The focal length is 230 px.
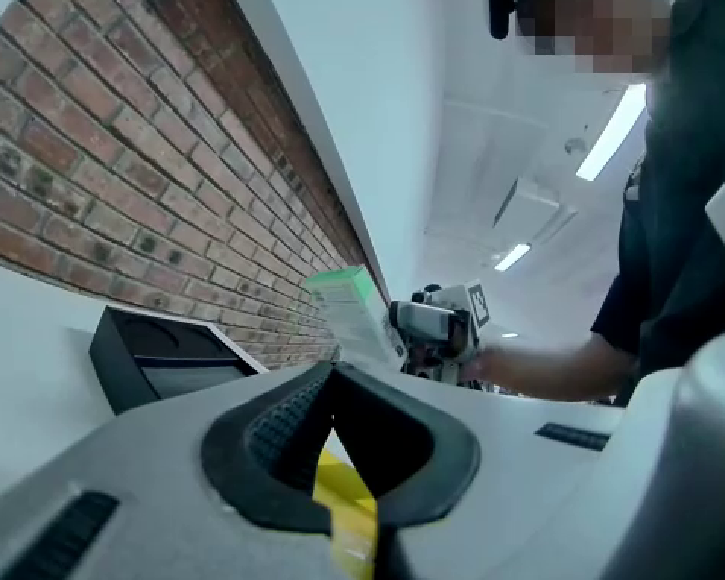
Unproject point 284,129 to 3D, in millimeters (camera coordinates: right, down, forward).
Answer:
(-234, -496, 575)

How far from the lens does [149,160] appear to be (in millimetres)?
292

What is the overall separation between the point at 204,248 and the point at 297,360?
3.473ft

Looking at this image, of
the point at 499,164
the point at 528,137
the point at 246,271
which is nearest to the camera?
the point at 246,271

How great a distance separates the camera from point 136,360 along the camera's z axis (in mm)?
182

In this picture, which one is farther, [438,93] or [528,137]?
[528,137]

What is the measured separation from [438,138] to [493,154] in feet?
2.27

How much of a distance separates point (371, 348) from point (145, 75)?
1.944 feet

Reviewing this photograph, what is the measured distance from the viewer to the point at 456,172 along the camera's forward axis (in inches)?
112.39

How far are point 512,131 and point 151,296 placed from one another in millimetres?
3069

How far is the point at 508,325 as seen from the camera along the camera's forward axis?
4660mm

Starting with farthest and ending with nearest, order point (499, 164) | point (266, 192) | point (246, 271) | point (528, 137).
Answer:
point (499, 164)
point (528, 137)
point (246, 271)
point (266, 192)

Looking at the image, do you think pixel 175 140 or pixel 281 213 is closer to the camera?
pixel 175 140

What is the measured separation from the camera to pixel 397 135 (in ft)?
3.53

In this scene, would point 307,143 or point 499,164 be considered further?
point 499,164

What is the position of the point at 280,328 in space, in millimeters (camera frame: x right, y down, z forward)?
(-387, 194, 1061)

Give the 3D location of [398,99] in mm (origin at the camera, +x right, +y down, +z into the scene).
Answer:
(214, -940, 910)

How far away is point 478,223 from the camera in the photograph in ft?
12.14

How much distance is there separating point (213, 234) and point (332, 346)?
160.8 cm

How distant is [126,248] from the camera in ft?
1.08

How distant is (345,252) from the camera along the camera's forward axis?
1455 mm

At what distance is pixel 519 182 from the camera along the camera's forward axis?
230.9 centimetres

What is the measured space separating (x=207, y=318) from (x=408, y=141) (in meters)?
1.47
